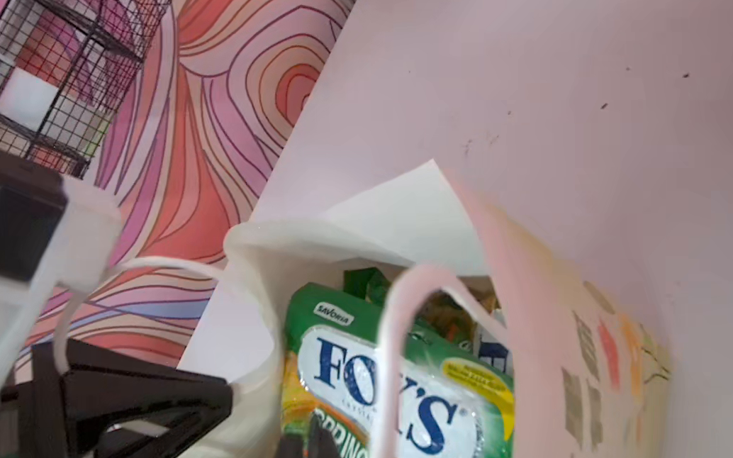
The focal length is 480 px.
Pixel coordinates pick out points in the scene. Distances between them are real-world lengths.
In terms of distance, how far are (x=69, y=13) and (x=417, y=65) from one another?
16.57 inches

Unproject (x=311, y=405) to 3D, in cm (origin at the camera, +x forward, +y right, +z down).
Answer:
(23.8, -2.9, 7.9)

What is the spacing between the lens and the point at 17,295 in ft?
0.47

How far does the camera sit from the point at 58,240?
14.4cm

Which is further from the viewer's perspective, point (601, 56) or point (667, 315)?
point (601, 56)

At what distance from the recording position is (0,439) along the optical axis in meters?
0.15

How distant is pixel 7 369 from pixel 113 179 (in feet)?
1.75

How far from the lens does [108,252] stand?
158mm

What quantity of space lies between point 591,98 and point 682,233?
13.8cm

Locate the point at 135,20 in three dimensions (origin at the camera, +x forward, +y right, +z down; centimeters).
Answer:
(54.8, -29.3, -24.7)

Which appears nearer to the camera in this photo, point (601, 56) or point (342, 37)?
point (601, 56)

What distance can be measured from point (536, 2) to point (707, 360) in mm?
355

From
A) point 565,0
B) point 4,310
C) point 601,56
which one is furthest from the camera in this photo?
point 565,0

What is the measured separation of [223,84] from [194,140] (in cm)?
9.1

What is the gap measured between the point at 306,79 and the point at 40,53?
1.307 ft

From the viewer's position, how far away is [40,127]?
39.4 cm

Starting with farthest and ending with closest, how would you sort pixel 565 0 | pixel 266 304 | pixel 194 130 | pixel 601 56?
1. pixel 194 130
2. pixel 565 0
3. pixel 601 56
4. pixel 266 304

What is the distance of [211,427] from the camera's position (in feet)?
0.74

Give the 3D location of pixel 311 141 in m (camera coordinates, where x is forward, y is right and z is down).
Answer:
(0.679, -0.084, -0.120)

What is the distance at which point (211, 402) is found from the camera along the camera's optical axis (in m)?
0.22

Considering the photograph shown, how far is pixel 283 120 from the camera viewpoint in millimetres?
770

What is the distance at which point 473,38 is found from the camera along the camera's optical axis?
0.56 m

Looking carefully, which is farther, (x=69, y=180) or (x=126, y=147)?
(x=126, y=147)
